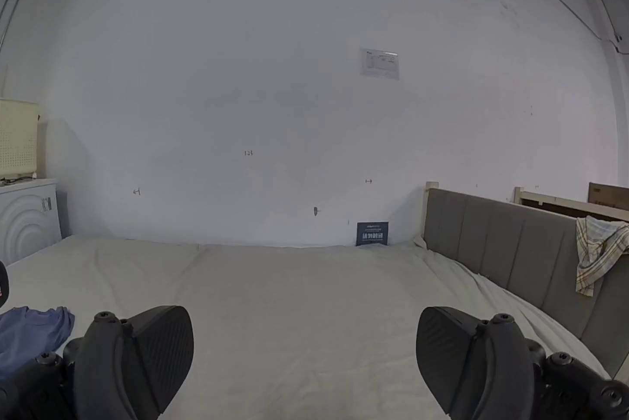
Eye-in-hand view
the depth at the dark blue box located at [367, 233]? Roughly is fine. 128 centimetres
